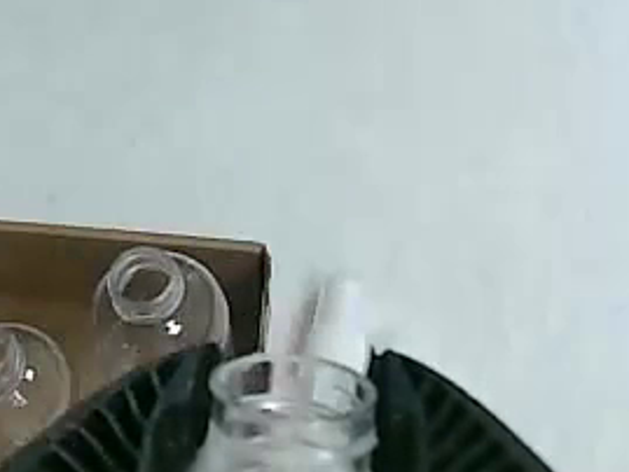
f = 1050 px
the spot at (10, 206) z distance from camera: 43.4cm.
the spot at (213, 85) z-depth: 46.4cm.
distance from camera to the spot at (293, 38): 47.5cm.
